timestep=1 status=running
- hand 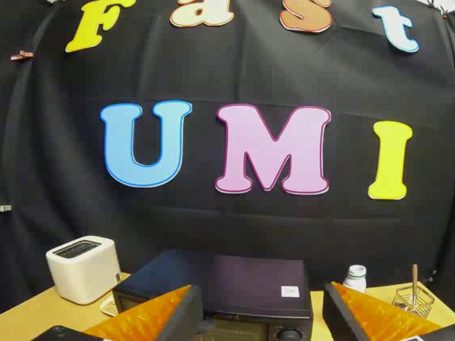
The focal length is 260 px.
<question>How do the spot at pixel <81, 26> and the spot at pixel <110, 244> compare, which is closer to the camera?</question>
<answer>the spot at pixel <110, 244></answer>
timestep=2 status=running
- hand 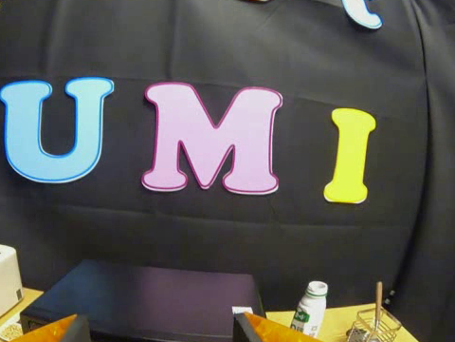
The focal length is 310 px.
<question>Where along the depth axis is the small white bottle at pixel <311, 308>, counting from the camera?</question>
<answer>0.486 meters</answer>
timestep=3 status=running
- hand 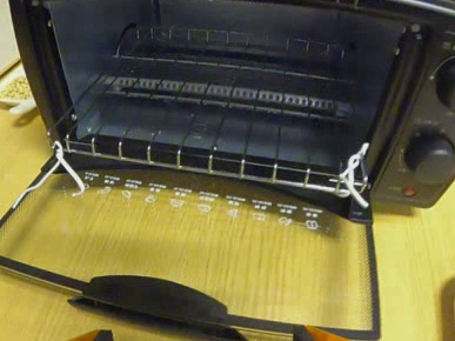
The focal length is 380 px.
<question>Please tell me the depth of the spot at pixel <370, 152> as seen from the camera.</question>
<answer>0.267 meters</answer>
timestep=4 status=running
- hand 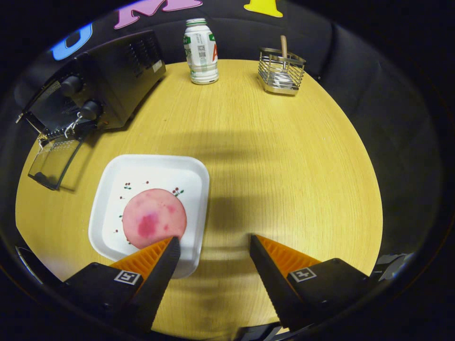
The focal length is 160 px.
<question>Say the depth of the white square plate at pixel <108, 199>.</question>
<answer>0.173 meters</answer>
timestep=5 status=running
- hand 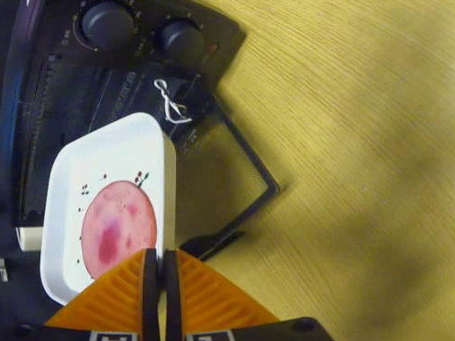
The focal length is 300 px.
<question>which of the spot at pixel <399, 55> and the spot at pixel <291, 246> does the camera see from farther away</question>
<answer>the spot at pixel <291, 246></answer>
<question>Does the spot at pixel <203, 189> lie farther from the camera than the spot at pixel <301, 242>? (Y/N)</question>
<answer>Y</answer>
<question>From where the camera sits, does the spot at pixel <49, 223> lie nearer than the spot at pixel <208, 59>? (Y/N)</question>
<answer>Y</answer>
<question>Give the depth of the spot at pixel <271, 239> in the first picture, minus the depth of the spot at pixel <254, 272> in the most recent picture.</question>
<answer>0.522 meters</answer>
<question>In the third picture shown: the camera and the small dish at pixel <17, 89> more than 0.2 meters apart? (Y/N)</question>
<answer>Y</answer>
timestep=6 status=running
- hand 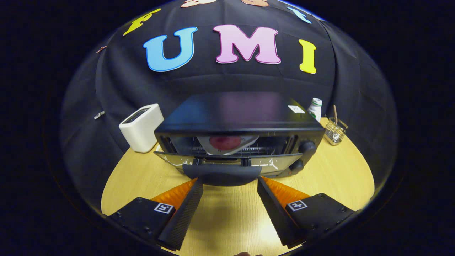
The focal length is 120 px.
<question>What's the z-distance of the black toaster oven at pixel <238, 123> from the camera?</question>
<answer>0.188 meters</answer>
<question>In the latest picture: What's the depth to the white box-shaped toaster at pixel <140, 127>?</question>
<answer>0.348 meters</answer>
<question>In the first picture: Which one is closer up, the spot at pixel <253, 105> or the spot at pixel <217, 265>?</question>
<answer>the spot at pixel <217, 265></answer>
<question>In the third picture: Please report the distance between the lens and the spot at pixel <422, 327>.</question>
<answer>0.229 meters</answer>
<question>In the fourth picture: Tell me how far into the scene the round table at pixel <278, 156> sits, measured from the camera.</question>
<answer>0.206 meters</answer>
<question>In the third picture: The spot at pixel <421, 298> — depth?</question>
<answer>0.249 meters</answer>
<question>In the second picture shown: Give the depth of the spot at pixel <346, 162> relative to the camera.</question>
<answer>0.898 meters</answer>
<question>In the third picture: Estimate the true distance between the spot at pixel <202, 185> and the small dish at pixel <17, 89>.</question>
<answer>0.275 meters</answer>
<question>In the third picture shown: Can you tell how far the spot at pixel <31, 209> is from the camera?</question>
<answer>0.300 meters</answer>
